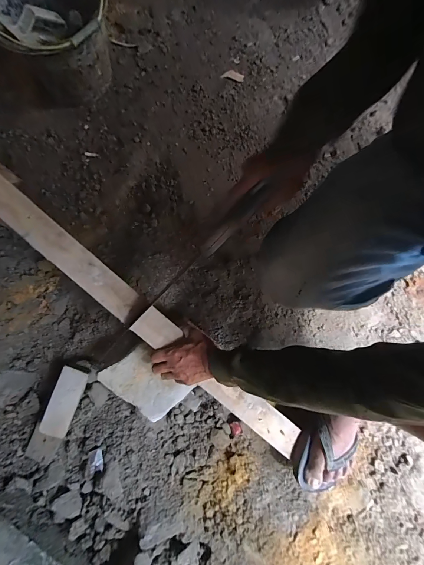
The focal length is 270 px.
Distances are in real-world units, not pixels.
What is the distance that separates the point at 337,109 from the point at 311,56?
63.6 centimetres

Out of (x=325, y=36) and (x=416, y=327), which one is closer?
(x=416, y=327)

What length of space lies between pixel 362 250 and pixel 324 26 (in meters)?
0.887

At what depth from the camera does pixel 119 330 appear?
2.071 ft

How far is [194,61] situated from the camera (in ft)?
2.589

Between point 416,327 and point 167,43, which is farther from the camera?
point 167,43

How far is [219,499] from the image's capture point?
1.906ft

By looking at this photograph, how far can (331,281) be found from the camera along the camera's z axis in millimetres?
400

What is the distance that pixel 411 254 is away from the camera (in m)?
0.390

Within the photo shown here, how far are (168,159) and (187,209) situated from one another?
155 millimetres

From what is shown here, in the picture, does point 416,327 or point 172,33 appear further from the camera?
point 172,33

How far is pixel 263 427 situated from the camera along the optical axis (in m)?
0.537

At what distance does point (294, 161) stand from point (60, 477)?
30.76 inches

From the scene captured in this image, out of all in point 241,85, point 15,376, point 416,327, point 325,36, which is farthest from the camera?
point 325,36

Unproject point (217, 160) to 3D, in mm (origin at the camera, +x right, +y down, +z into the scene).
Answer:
(10, -325, 720)

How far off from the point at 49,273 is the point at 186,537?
64.5 cm

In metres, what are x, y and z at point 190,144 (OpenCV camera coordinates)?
(-0.062, -0.377, 0.731)

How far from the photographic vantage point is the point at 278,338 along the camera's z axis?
25.26 inches

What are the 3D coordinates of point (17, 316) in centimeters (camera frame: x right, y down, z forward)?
(-46.5, 8.0, 61.1)

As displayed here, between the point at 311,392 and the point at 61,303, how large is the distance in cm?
57.9

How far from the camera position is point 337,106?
0.394m

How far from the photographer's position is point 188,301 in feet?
2.089

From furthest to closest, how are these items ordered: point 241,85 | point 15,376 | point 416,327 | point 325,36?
1. point 325,36
2. point 241,85
3. point 416,327
4. point 15,376
